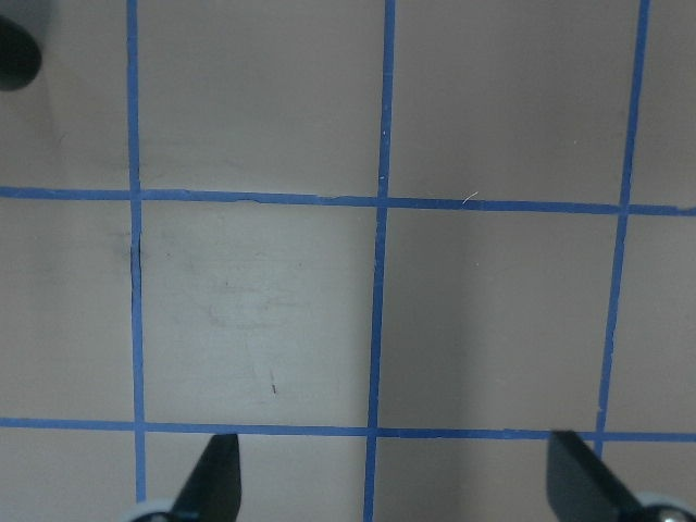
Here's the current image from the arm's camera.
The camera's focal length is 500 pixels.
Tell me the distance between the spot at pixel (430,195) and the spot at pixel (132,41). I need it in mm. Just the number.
318
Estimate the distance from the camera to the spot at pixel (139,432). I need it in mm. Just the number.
519
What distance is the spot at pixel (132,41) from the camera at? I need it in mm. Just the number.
472
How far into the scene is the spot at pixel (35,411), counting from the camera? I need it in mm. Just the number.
514
